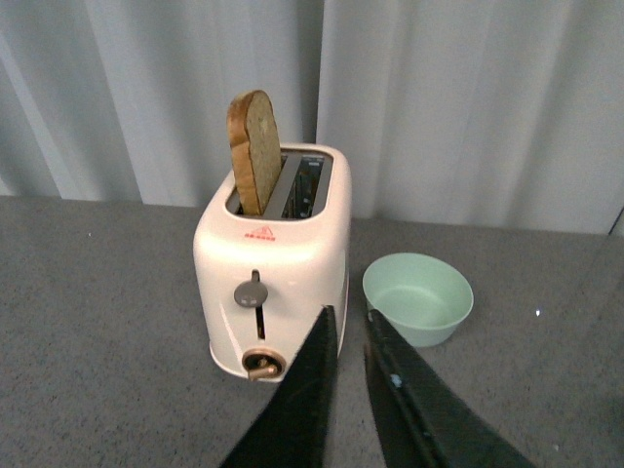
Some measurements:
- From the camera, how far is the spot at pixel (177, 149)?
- The depth is 60.3 cm.
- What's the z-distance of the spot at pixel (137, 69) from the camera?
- Estimated at 52.2 cm.
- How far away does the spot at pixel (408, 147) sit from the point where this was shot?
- It's roughly 57.0 cm from the lens.
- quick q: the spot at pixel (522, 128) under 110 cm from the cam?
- yep
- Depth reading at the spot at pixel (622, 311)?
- It's about 46.9 cm away.
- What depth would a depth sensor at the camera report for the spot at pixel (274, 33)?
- 47.5 cm.
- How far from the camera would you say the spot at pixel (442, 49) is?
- Looks like 48.4 cm.
